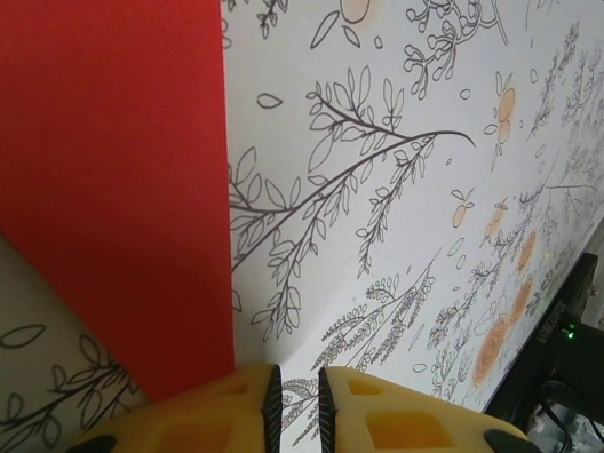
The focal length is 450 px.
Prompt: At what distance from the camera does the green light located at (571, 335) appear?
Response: 32.5 cm

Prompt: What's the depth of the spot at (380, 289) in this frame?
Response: 12.5 cm

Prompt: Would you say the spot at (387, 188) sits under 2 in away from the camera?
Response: Nope

